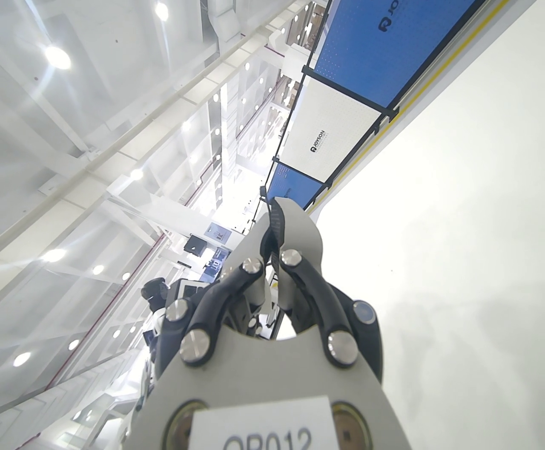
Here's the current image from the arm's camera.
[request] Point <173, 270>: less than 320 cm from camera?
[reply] no
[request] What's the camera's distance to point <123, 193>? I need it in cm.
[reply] 502.3 cm
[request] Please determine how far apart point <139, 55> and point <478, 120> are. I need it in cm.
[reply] 846.7 cm
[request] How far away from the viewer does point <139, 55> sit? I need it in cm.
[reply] 572.3 cm
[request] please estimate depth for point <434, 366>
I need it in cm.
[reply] 15.4 cm
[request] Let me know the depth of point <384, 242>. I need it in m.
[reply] 0.285 m
